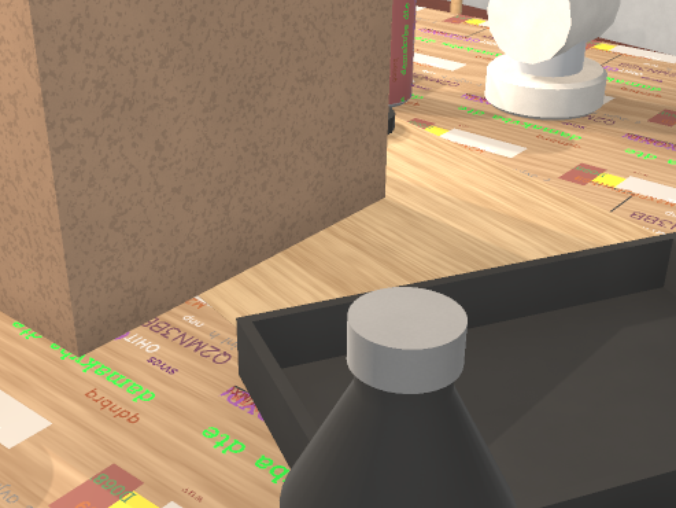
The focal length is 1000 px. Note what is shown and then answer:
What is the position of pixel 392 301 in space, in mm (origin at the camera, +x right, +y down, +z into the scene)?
(14, 12, 259)

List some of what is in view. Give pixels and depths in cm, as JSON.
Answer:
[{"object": "tray", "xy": [598, 387], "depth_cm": 56.5}]

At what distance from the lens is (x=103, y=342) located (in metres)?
0.602

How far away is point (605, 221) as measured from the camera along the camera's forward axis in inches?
29.90

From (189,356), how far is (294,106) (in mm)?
188

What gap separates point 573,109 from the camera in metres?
0.944

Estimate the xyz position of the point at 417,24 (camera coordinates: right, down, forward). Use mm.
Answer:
(97, -281, 1243)

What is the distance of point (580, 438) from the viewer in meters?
0.525

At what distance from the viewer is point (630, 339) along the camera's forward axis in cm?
61.0

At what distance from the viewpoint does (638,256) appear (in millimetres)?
645

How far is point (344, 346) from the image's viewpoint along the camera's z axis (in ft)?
1.928

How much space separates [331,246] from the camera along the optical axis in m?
0.720
